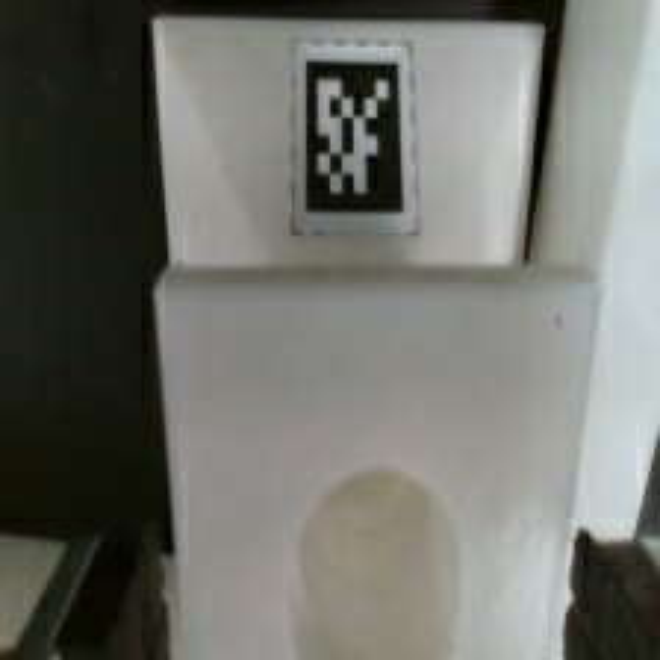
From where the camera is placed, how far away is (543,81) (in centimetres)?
11.3

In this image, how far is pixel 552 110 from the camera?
0.368 feet

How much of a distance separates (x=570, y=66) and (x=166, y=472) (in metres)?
0.120

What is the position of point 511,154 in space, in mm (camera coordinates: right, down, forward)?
(42, -23, 112)

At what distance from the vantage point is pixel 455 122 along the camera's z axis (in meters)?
0.110

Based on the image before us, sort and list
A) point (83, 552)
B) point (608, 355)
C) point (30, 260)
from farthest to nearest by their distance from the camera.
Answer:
1. point (30, 260)
2. point (608, 355)
3. point (83, 552)

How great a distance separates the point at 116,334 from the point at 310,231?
0.058 meters

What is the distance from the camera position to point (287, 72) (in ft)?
0.352

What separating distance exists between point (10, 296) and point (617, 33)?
145 mm

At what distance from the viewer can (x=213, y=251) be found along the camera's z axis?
94mm

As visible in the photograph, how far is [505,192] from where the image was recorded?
11.3 cm

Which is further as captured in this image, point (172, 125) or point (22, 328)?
point (22, 328)

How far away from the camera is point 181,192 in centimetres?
9.3

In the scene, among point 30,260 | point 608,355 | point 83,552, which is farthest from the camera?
point 30,260

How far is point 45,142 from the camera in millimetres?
113

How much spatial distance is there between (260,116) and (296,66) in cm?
1.2

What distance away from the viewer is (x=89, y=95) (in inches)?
4.39

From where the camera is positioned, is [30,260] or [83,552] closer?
[83,552]

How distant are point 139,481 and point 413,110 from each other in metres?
0.095

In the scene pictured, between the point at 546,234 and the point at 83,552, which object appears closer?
the point at 83,552

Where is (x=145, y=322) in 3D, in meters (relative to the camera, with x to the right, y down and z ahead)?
(-0.050, 0.000, 0.124)

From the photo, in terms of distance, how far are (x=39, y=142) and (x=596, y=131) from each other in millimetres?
126

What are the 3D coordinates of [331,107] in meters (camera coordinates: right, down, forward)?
(-0.001, -0.029, 0.109)
